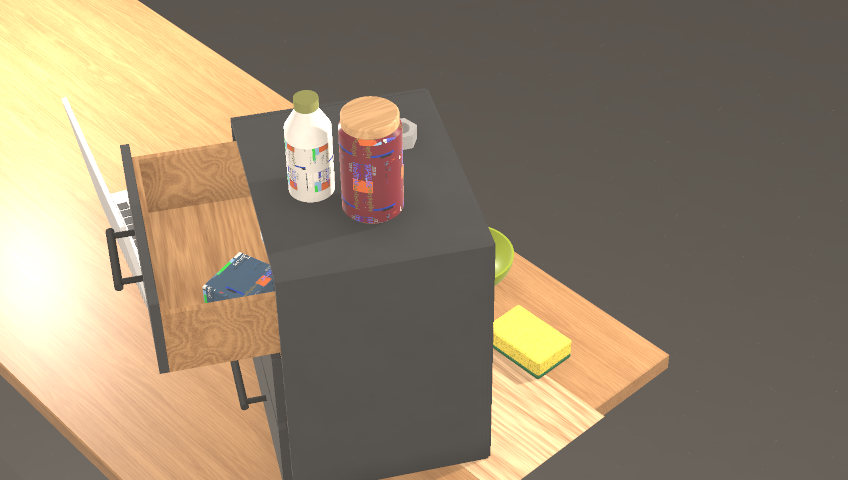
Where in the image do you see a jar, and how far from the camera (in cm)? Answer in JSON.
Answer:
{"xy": [371, 159], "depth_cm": 189.5}

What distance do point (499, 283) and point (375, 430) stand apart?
428 millimetres

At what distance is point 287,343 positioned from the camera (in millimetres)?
1950

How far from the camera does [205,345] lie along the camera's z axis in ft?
6.351

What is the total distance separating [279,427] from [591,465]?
134.9cm

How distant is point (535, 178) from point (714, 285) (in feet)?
1.787

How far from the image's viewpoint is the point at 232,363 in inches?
87.17

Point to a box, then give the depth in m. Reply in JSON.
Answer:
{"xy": [239, 279], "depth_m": 2.026}

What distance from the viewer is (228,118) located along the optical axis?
9.033ft

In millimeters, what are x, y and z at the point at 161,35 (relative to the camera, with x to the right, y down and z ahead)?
(-469, -365, 2946)

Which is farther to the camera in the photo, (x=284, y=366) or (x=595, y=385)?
(x=595, y=385)

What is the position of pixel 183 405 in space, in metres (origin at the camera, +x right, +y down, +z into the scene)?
(-0.328, 0.226, 2.250)

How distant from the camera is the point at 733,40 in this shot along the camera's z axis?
4431 mm

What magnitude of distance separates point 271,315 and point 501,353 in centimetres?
48.7

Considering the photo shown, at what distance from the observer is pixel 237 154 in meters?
2.146

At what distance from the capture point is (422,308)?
77.48 inches

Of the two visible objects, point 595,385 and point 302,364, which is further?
point 595,385

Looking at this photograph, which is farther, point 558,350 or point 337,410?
point 558,350

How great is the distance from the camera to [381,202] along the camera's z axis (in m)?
1.938
